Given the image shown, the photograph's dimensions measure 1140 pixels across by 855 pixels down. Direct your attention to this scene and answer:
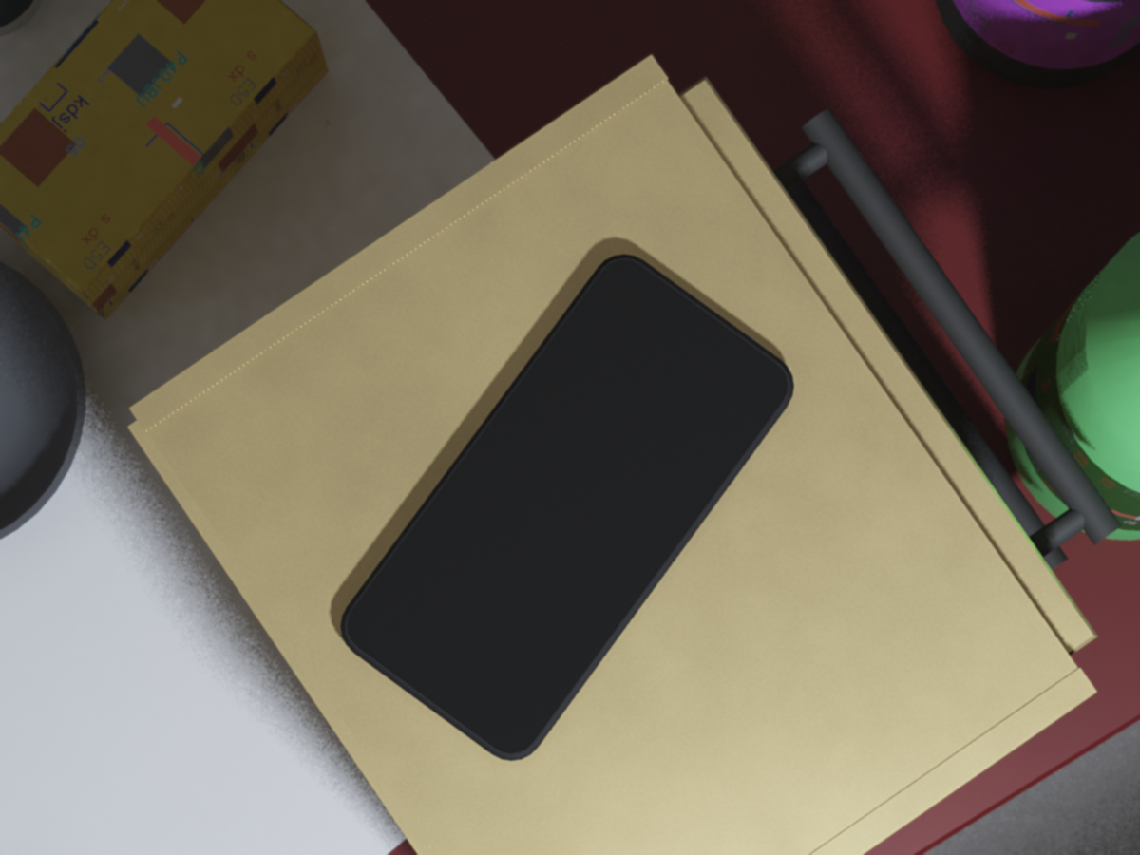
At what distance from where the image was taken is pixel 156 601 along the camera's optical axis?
151.4 centimetres

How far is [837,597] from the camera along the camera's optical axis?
122.6cm

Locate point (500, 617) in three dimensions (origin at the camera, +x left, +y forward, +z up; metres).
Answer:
(0.021, 1.217, -0.057)

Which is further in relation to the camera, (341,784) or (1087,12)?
(341,784)

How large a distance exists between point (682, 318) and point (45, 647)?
15.04 inches

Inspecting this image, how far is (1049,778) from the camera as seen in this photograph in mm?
2169

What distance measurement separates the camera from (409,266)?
1.24 m

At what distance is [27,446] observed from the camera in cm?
151.3

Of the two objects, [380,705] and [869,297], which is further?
[869,297]

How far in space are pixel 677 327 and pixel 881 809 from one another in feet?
0.51

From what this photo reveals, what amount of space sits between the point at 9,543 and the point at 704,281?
1.259 ft

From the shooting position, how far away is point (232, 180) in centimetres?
153.1

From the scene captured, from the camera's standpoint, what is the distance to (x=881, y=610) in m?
1.23

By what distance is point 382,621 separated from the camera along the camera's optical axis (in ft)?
3.99

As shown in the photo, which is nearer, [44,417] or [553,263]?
[553,263]

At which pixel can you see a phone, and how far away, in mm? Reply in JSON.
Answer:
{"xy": [567, 507], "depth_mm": 1220}

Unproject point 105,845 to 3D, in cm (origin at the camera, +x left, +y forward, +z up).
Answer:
(17.0, 150.4, -15.4)

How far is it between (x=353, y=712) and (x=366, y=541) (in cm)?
5.1
